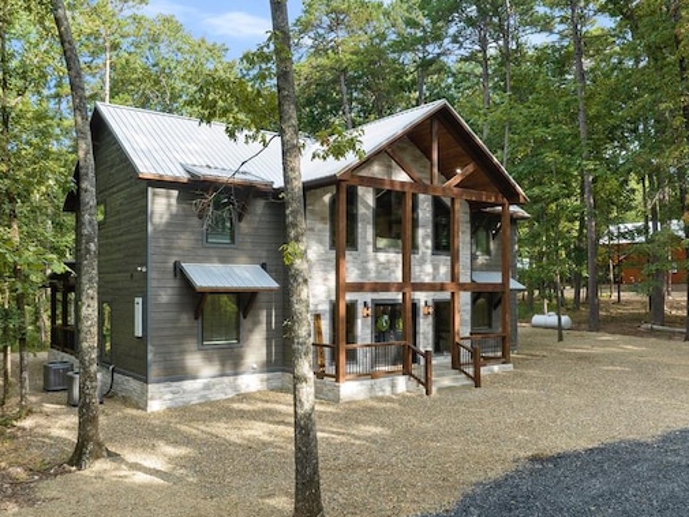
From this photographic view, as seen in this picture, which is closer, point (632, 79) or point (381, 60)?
point (632, 79)

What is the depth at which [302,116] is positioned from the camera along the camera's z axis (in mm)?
37055

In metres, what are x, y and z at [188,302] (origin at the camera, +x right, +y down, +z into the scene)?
(-3.98, 1.13, 13.71)

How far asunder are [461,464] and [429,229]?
9.86m

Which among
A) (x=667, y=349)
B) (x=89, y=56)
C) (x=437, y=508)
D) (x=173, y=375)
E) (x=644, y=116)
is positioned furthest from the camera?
(x=89, y=56)

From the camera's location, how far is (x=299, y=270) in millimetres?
6573

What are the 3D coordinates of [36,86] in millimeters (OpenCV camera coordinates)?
(-7487, -4160, 13300)

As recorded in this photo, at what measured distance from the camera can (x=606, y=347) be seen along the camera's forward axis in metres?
22.4

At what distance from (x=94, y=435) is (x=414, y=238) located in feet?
35.8

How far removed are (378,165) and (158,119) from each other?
22.6ft

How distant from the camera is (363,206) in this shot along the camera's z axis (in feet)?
52.6

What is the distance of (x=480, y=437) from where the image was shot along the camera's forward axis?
10077 millimetres

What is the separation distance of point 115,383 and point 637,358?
58.0ft

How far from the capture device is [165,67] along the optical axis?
34.6 m

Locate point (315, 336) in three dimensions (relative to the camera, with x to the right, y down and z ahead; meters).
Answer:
(-0.80, 2.19, 14.98)

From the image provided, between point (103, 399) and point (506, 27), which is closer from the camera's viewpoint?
point (103, 399)

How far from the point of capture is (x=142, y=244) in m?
13.7

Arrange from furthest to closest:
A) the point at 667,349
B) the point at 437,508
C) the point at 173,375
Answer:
1. the point at 667,349
2. the point at 173,375
3. the point at 437,508

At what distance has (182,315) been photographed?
44.6ft

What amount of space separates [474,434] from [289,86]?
23.9 ft

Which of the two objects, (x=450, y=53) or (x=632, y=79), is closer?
(x=632, y=79)

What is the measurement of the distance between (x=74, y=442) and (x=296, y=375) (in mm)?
6673

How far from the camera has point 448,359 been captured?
16.6 m
